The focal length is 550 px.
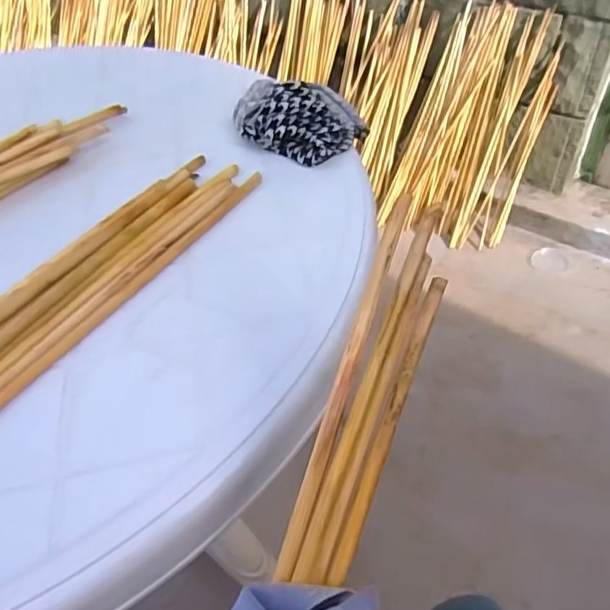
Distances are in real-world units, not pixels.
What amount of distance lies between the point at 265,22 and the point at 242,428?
1.513 m

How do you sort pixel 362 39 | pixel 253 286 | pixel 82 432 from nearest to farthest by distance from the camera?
pixel 82 432, pixel 253 286, pixel 362 39

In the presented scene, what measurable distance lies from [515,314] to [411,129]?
1.852 ft

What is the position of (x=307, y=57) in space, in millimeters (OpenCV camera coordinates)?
(7, -698, 1547)

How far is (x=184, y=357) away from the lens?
430 mm

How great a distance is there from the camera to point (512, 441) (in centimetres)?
115.8

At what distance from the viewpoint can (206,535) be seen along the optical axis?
1.224ft

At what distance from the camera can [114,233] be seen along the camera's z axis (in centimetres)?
51.6

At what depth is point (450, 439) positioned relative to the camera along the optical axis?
1197 millimetres

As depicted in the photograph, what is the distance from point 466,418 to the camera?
3.945ft

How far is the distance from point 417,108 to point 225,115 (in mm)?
923

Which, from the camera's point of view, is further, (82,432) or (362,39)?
(362,39)

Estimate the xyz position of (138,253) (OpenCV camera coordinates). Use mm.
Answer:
(-154, -48, 508)

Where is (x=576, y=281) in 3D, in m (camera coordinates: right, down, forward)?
(0.658, -0.057, 1.331)

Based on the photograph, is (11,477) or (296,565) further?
(11,477)

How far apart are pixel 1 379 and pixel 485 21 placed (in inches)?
50.15

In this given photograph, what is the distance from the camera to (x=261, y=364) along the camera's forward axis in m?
0.423

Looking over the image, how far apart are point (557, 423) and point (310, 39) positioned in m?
1.174

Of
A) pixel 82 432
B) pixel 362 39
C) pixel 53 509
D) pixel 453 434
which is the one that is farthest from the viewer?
pixel 362 39

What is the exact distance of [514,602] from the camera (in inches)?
35.78

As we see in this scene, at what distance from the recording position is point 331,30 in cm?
148.4

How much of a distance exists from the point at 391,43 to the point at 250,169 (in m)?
0.999
